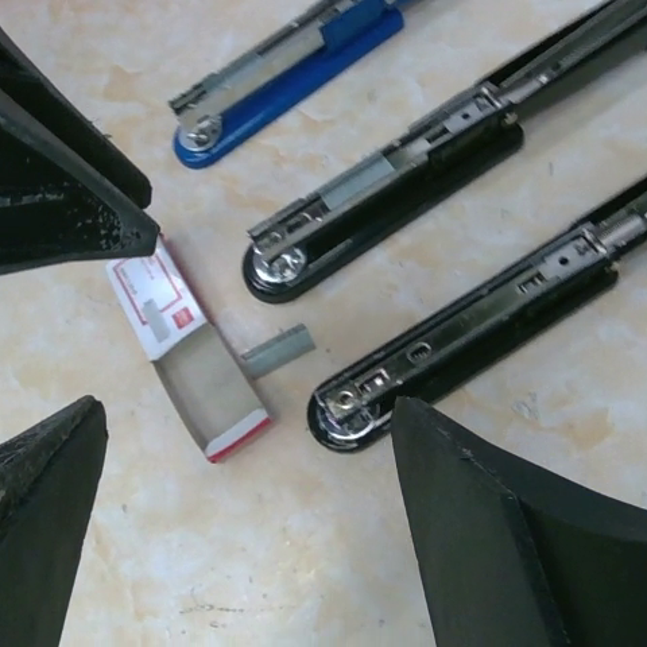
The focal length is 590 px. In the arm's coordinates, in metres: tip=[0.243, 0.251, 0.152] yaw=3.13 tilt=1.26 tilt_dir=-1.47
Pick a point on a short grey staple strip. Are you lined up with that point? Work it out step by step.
Short grey staple strip: pixel (278, 351)
Where the gripper would land if lowered straight down: (349, 474)
Gap right in the image ≈ -0.033 m
Gap up in the image ≈ 0.063 m
Image right, in the arm's axes = (cos(yaw), sin(yaw)) = (cos(3.13), sin(3.13)) = (-1.000, 0.012)
Image up, in the arm's axes = (-sin(yaw), cos(yaw)) = (-0.012, -1.000)
Move = gap right × image right + gap up × image up = -0.033 × (-1.000, 0.012) + 0.063 × (-0.012, -1.000) = (0.032, -0.063) m
Goal = tip + move = (0.243, 0.251) + (0.032, -0.063) = (0.275, 0.188) m
Distance to move = √(0.032² + (-0.063)²) = 0.071 m
Lined up (within 0.02 m)? 0.071 ≥ 0.02, so no
